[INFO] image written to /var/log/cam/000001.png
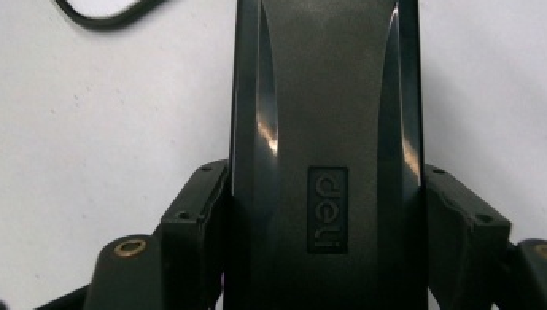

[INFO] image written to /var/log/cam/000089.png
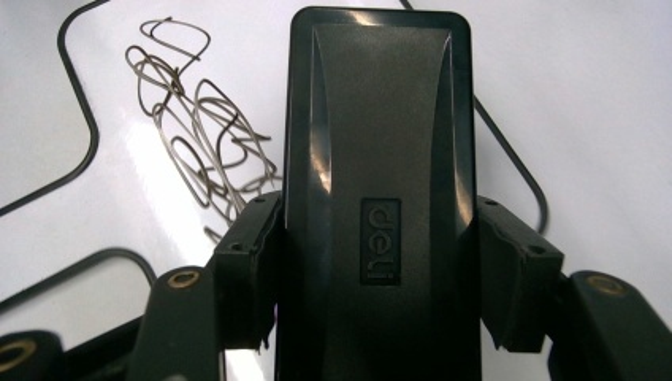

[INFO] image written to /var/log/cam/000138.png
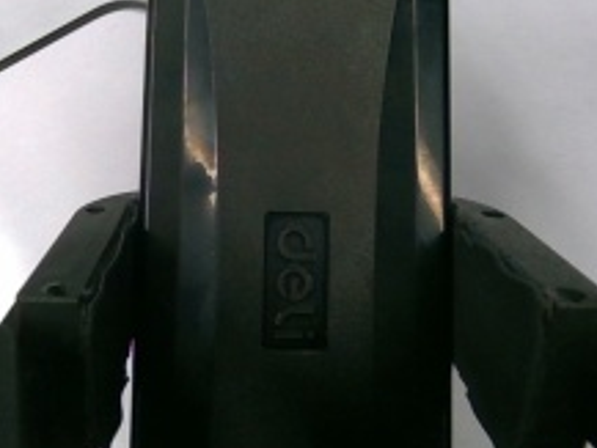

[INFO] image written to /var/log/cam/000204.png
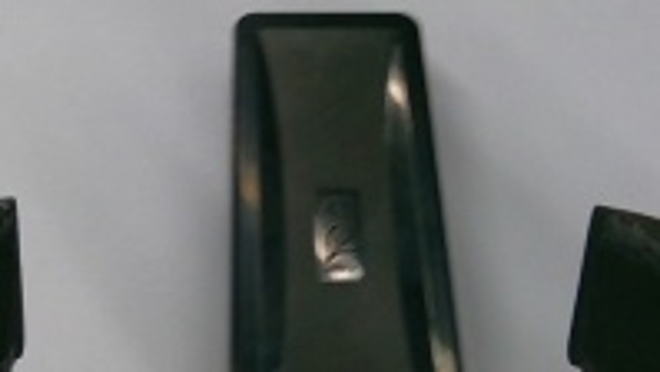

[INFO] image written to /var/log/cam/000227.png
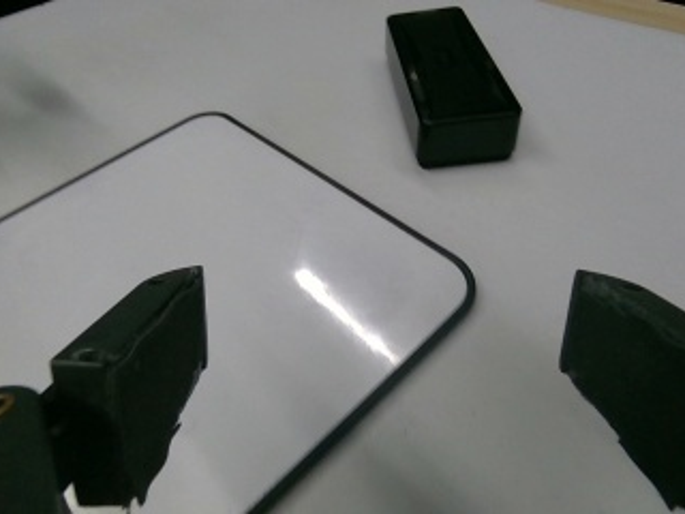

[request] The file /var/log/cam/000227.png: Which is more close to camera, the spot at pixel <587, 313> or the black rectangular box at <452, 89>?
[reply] the spot at pixel <587, 313>
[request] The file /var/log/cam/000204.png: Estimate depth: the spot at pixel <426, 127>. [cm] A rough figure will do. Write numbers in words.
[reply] eighteen centimetres
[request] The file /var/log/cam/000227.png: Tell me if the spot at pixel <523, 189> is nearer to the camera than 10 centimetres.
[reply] no
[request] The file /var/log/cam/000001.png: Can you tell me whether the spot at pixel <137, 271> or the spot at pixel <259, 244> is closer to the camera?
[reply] the spot at pixel <137, 271>
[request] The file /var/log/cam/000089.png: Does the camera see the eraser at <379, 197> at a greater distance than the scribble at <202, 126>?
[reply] no
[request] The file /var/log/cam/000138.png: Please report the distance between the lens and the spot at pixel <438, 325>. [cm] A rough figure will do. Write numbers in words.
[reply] eight centimetres
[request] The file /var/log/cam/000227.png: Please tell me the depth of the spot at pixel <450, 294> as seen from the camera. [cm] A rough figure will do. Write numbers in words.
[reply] eighteen centimetres
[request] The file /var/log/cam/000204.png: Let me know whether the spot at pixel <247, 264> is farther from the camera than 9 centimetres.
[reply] yes
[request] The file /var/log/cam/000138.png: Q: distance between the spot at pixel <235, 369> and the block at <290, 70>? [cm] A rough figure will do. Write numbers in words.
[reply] four centimetres
